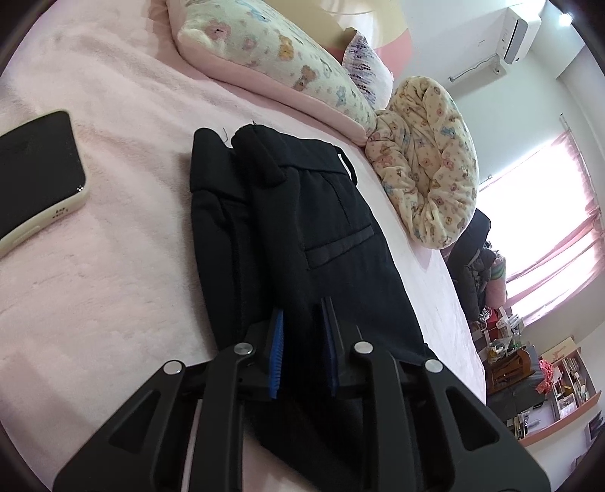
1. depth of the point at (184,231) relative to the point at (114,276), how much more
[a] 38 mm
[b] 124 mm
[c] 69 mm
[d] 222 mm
[a]
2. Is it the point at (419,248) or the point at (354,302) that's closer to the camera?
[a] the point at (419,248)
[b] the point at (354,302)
[b]
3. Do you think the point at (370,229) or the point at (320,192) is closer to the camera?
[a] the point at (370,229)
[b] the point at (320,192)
[b]
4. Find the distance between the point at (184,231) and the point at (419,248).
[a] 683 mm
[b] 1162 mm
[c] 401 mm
[a]
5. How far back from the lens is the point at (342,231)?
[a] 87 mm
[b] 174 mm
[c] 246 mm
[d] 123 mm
[b]
